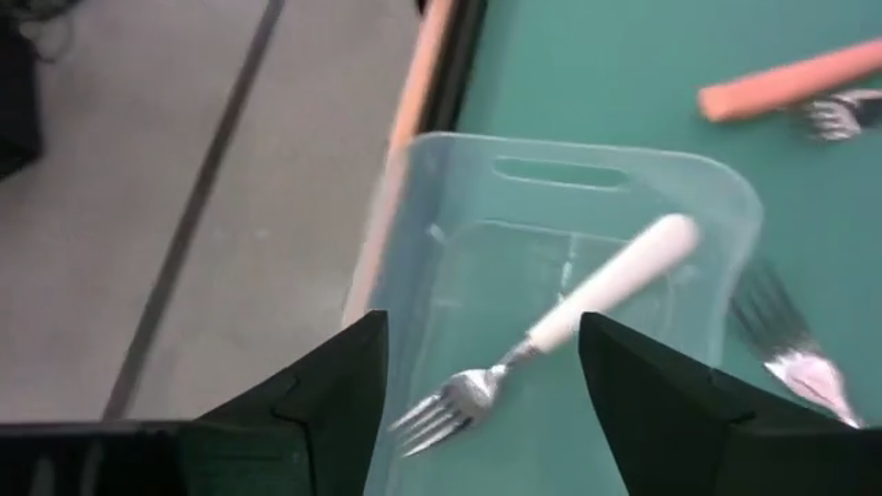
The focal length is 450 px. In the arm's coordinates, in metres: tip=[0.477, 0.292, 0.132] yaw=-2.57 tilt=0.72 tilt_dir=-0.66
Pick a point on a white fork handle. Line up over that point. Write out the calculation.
White fork handle: at (666, 241)
Going straight down, the gripper lands at: (536, 366)
Gap right in the image ≈ 0.065 m
Gap up in the image ≈ 0.052 m
Image right, in the arm's axes = (cos(yaw), sin(yaw)) = (cos(-2.57), sin(-2.57)) = (-0.841, -0.541)
Image up, in the arm's axes = (-sin(yaw), cos(yaw)) = (0.541, -0.841)
Move = gap right × image right + gap up × image up = 0.065 × (-0.841, -0.541) + 0.052 × (0.541, -0.841) = (-0.027, -0.079) m
Target = tip + move = (0.477, 0.292) + (-0.027, -0.079) = (0.450, 0.213) m
Length of the move = √((-0.027)² + (-0.079)²) = 0.083 m
Lined up before moving (within 0.02 m)? 0.083 ≥ 0.02, so no
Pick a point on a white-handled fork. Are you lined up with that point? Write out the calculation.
White-handled fork: at (458, 405)
Going straight down, the gripper lands at: (536, 366)
Gap right in the image ≈ -0.040 m
Gap up in the image ≈ -0.018 m
Image right, in the arm's axes = (cos(yaw), sin(yaw)) = (cos(-2.57), sin(-2.57)) = (-0.841, -0.541)
Image up, in the arm's axes = (-sin(yaw), cos(yaw)) = (0.541, -0.841)
Move = gap right × image right + gap up × image up = -0.040 × (-0.841, -0.541) + (-0.018) × (0.541, -0.841) = (0.024, 0.037) m
Target = tip + move = (0.477, 0.292) + (0.024, 0.037) = (0.501, 0.329) m
Length of the move = √(0.024² + 0.037²) = 0.044 m
Lined up (within 0.02 m)? 0.044 ≥ 0.02, so no
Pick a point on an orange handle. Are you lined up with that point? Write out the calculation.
Orange handle: at (773, 88)
Going straight down, the gripper lands at: (536, 366)
Gap right in the image ≈ 0.124 m
Gap up in the image ≈ 0.127 m
Image right, in the arm's axes = (cos(yaw), sin(yaw)) = (cos(-2.57), sin(-2.57)) = (-0.841, -0.541)
Image up, in the arm's axes = (-sin(yaw), cos(yaw)) = (0.541, -0.841)
Move = gap right × image right + gap up × image up = 0.124 × (-0.841, -0.541) + 0.127 × (0.541, -0.841) = (-0.036, -0.174) m
Target = tip + move = (0.477, 0.292) + (-0.036, -0.174) = (0.441, 0.118) m
Length of the move = √((-0.036)² + (-0.174)²) = 0.178 m
Lined up (within 0.02 m)? 0.178 ≥ 0.02, so no
